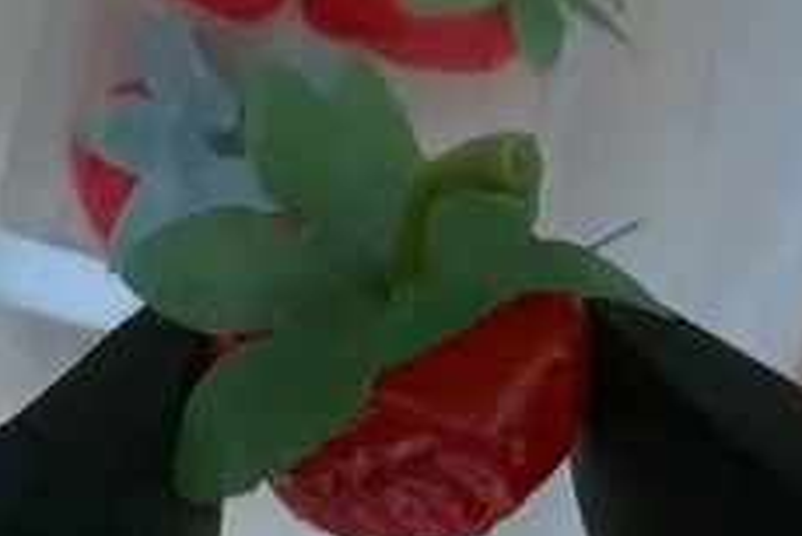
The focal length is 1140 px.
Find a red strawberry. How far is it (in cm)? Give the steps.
Location: (457, 439)
Edges: (334, 533), (586, 332)
Span in pixels = sqrt((586 - 334)**2 + (533 - 332)**2) = 322 px
True span ~ 2.6 cm
Depth = focal length * true span / span in pixels = 1140 * 2.6 / 322 = 9.2 cm
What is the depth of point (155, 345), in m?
0.089
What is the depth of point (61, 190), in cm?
18.0
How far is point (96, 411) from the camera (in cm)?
7.6
